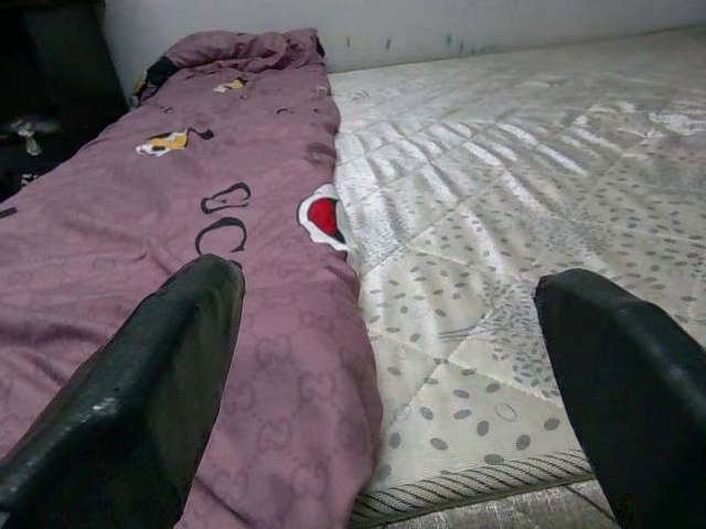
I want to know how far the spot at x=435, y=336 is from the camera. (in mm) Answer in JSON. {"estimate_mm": 276}
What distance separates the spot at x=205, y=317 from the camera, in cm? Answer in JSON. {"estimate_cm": 7.7}
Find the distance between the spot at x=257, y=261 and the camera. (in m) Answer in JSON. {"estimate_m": 0.325}
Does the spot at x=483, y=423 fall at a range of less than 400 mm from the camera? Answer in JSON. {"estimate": true}
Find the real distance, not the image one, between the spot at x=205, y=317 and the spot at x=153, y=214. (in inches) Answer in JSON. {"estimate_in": 14.9}
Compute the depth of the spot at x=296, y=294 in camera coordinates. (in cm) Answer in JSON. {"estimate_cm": 25.4}
